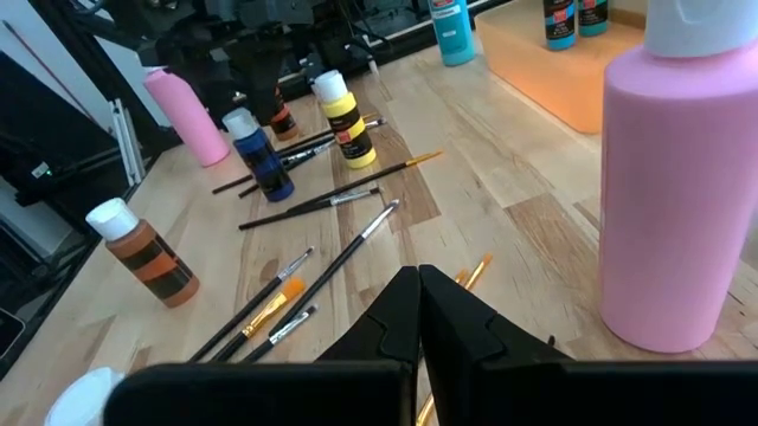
Q1. If the two were slid sideways, each keeping its distance from the camera, until they overlapped in the picture, which of the tall pink bottle near 680,128 or the small brown bottle near 135,243 would be partly hidden?
(A) the tall pink bottle
(B) the small brown bottle
A1. (B)

Q2. A robot reported the tall pink bottle near 680,128 as the more distant object compared with the small brown bottle near 135,243. Was that report accurate?
(A) yes
(B) no
A2. (B)

Q3. Suppose a robot labels objects in order along a horizontal pass, and the tall pink bottle near 680,128 gets a later label than the small brown bottle near 135,243. Did it start at the left or right?
(A) right
(B) left
A3. (B)

Q4. If a reach ended at the tall pink bottle near 680,128 instead of the small brown bottle near 135,243, which way must the arm go to fix it, left or right?
(A) left
(B) right
A4. (A)

